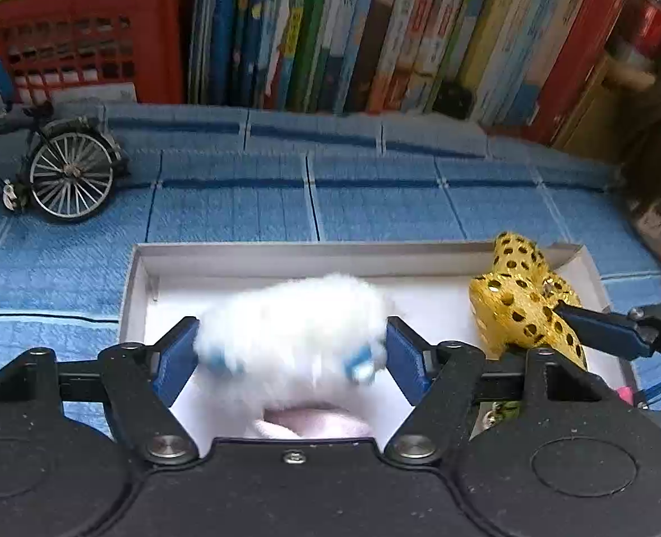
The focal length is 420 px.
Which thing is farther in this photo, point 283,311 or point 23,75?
point 23,75

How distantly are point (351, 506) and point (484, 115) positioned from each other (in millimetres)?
427

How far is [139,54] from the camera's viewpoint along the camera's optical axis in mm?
235

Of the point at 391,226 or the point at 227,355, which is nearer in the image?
the point at 227,355

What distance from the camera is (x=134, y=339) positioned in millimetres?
193

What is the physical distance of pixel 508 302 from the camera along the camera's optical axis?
0.173 meters

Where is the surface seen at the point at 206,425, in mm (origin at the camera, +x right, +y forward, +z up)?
(-58, 185, -76)

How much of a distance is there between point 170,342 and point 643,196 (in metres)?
0.442

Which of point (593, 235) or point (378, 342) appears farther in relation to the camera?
point (593, 235)

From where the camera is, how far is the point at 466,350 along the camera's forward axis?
107 millimetres

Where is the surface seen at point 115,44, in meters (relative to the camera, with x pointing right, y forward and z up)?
(-0.143, 0.223, 0.148)

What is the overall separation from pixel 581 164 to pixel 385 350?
1.258 feet

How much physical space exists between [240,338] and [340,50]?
0.870ft

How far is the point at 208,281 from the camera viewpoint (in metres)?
0.232

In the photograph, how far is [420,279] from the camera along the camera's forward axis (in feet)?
0.866

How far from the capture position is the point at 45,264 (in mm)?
216

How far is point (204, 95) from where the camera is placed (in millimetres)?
290

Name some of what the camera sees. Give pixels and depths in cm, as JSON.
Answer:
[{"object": "shallow white box", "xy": [240, 253], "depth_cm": 22.1}, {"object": "blue checked cloth", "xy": [240, 201], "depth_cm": 27.9}, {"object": "white fluffy toy", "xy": [290, 324], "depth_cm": 13.9}, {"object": "red basket", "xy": [44, 44], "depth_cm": 20.8}]
